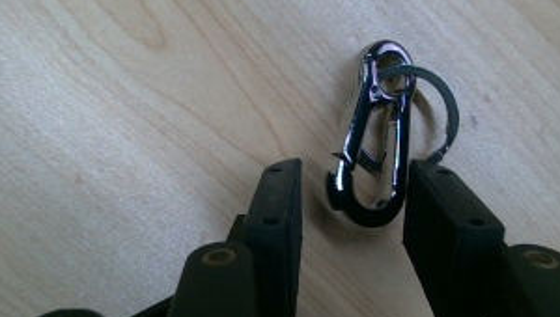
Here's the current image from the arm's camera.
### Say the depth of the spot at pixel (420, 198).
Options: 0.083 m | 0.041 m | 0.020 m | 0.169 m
0.083 m

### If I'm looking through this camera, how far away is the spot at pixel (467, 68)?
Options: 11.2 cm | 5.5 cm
11.2 cm

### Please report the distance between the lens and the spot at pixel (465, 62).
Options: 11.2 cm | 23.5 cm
11.2 cm

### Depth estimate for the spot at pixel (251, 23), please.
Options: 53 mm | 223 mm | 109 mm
109 mm

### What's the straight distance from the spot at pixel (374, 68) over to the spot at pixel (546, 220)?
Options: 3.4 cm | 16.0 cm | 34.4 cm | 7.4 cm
7.4 cm

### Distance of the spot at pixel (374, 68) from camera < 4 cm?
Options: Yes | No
No

